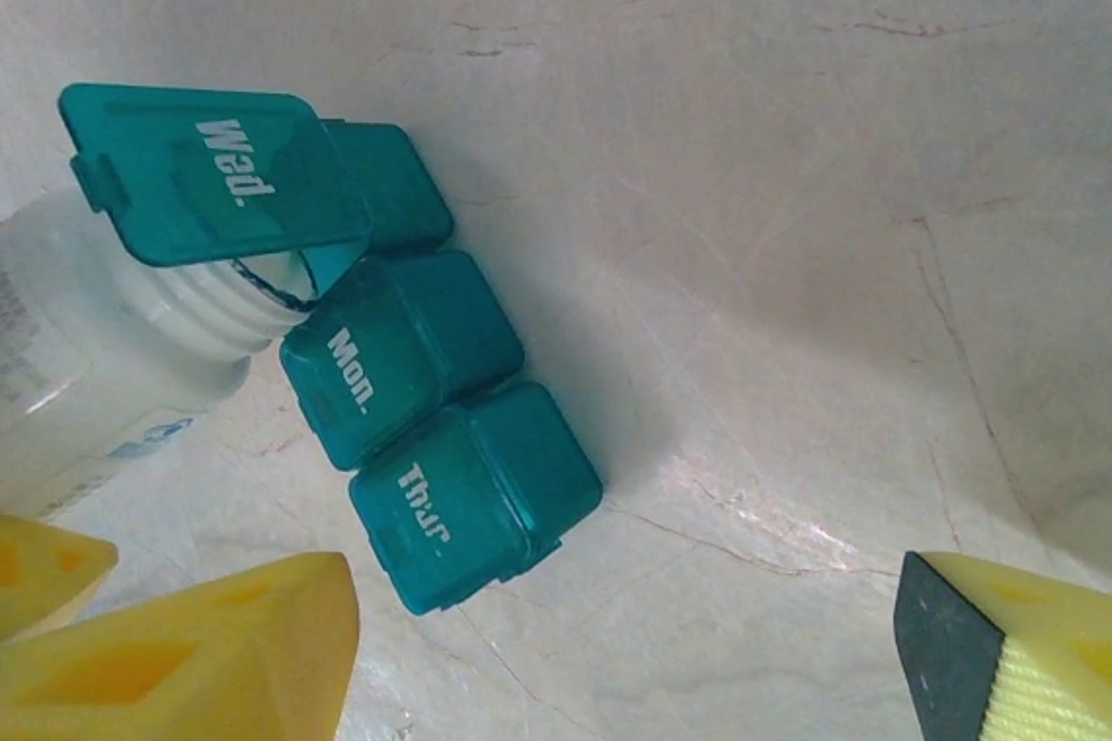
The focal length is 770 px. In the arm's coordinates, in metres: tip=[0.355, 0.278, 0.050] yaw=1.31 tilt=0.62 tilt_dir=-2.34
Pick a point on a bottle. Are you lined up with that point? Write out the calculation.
Bottle: pixel (119, 348)
Where the gripper would land, going straight down: (747, 487)
Offset right in the picture ≈ -0.078 m
Offset up in the picture ≈ 0.026 m
Picture right, in the arm's axes = (cos(yaw), sin(yaw)) = (cos(1.31), sin(1.31)) = (0.258, 0.966)
Picture up, in the arm's axes = (-sin(yaw), cos(yaw)) = (-0.966, 0.258)
Move = offset right × picture right + offset up × picture up = -0.078 × (0.258, 0.966) + 0.026 × (-0.966, 0.258) = (-0.045, -0.069) m
Target = tip + move = (0.355, 0.278) + (-0.045, -0.069) = (0.310, 0.209) m
Length of the move = √((-0.045)² + (-0.069)²) = 0.082 m
Lined up (within 0.02 m)? 0.082 ≥ 0.02, so no
